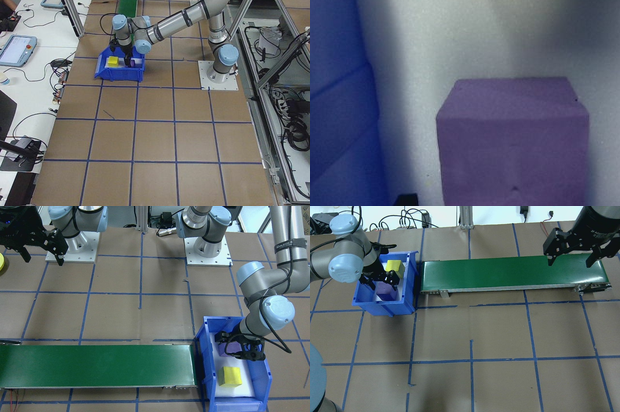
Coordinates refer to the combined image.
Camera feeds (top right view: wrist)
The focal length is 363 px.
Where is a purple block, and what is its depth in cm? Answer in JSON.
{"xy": [512, 160], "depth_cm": 14.6}
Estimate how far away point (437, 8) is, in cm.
19.3
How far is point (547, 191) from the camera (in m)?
0.15
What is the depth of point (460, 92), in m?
0.18
